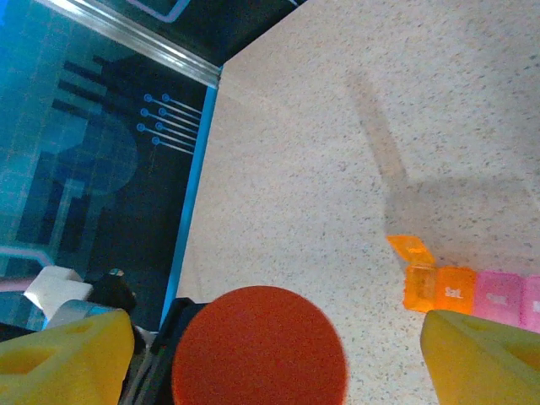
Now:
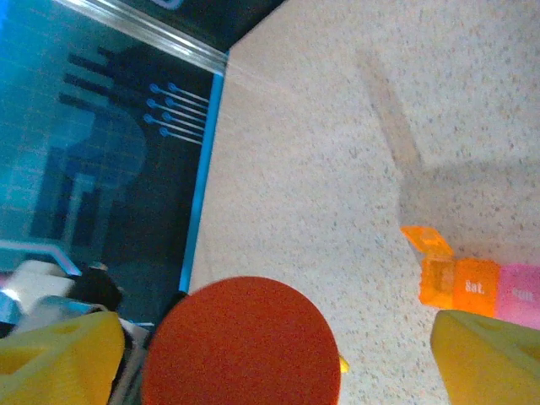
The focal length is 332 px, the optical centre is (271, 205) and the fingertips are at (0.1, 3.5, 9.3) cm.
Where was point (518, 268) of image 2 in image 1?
[492, 275]
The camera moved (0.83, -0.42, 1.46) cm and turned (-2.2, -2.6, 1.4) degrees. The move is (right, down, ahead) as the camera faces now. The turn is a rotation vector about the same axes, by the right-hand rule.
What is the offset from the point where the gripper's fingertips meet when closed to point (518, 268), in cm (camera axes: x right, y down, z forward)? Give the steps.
Match in image 1: (492, 275)
Lens distortion: small
Without the rotation = (492, 275) rotated by (2.2, 2.6, -1.4) degrees = (514, 258)
Parallax in y = 258 - 268 = -10 px
Pixels from centre = 258 - 205 = 53 px
Depth = (focal length * move down - pixels from centre * move ahead) / parallax = (332 * (-0.42) - 53 * 1.46) / (-10) = (-139.44 - 77.38) / (-10) = -216.82 / (-10) = 21.7 cm
Right of the camera ≈ 16.4 cm
Down from the camera ≈ 4.2 cm
From the fingertips = (right, down, depth) - fingertips = (16.4, 4.2, 21.7) - (0.1, 3.5, 9.3) = (16.3, 0.7, 12.4) cm
Is that point where the fingertips would close? no
